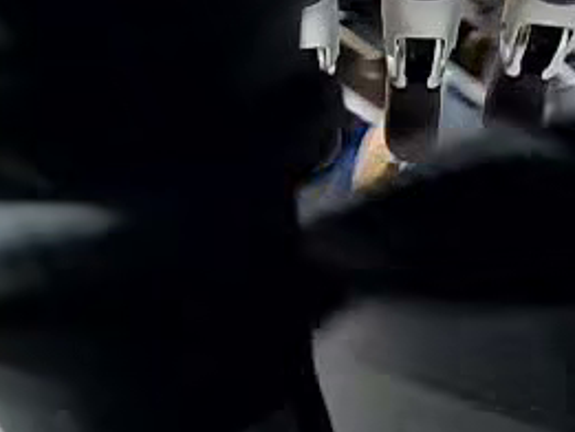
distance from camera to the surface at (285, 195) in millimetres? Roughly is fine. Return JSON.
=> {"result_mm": 57}
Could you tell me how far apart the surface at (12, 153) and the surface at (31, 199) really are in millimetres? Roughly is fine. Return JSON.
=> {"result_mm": 4}
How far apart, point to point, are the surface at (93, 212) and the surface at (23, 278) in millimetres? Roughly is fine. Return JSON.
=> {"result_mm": 7}
